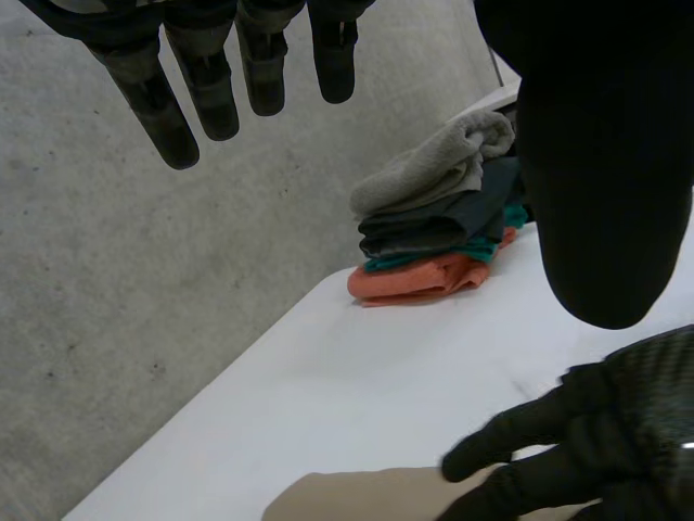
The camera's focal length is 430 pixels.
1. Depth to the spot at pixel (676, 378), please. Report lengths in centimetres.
The spot at pixel (676, 378) sits about 14.4cm away.
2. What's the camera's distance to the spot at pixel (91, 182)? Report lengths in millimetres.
The depth is 604mm.
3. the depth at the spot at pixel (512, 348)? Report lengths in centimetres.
Roughly 41.7cm from the viewpoint.
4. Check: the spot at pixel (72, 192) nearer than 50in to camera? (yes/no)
Yes
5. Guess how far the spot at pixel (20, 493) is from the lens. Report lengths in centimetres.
About 48.2cm from the camera.
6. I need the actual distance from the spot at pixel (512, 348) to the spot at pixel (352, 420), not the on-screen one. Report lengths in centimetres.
Straight line: 17.2cm.
